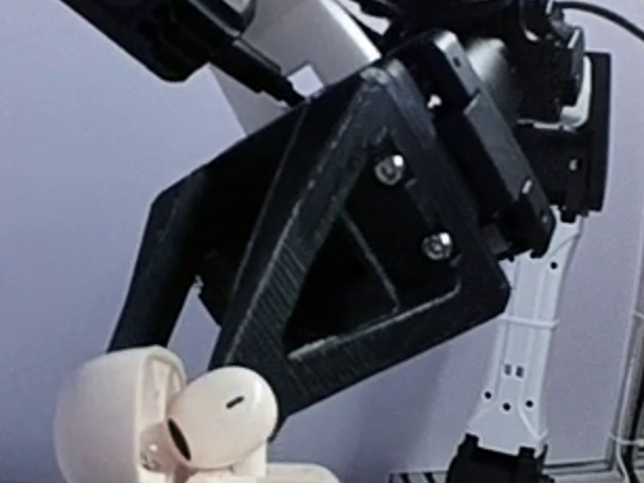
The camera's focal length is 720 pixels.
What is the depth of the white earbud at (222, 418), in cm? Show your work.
Actual size ≈ 1.5 cm
Edges: (167, 412), (276, 424)
Apparent size = √((276 − 167)² + (424 − 412)²) = 110 px
Distance from the camera = focal length × actual size / apparent size = 720 × 1.5 / 110 = 9.8 cm
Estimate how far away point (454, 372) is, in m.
0.776
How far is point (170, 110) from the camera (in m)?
0.715
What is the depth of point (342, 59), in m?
0.192
